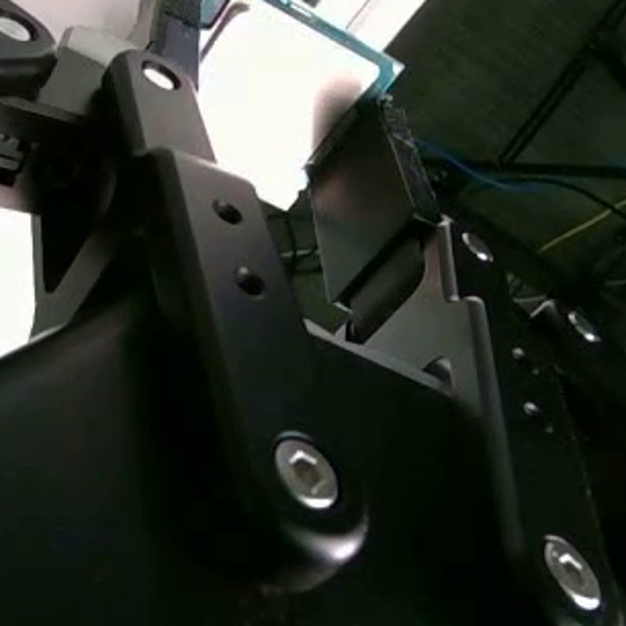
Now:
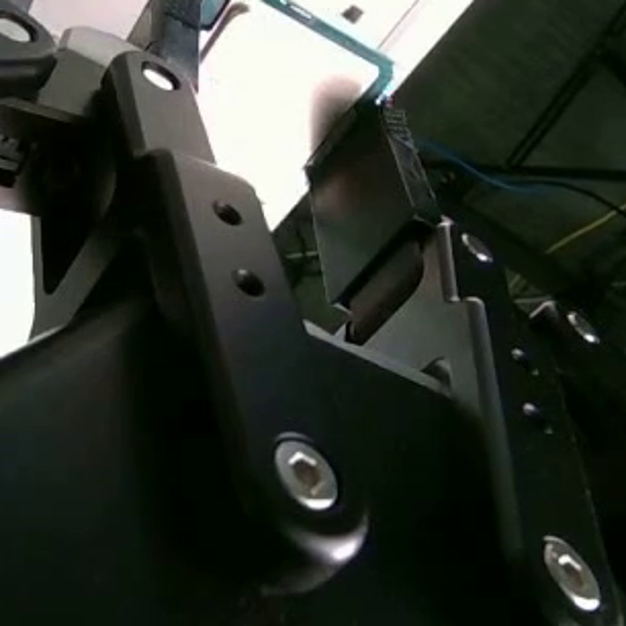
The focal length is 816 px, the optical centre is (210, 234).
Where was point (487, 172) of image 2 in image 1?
[480, 170]
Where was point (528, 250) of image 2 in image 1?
[522, 249]
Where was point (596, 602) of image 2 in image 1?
on the gripper
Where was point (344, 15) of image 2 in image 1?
out of view
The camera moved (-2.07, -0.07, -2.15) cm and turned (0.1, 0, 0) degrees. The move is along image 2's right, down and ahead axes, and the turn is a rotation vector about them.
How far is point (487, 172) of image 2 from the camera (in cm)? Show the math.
Same point in image 1: (480, 170)
Lens distortion: small
Corrected for the turn = (480, 170) rotated by (-0.1, 0, 0) degrees = (480, 171)
Shift in x = 480 − 487 = -7 px, too small to triangulate
Depth ≈ 133.7 cm
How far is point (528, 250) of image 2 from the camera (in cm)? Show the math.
Same point in image 1: (522, 249)
Lens distortion: small
Corrected for the turn = (522, 249) rotated by (-0.1, 0, 0) degrees = (522, 250)
Shift in x = 522 − 528 = -6 px, too small to triangulate
Depth ≈ 148.5 cm
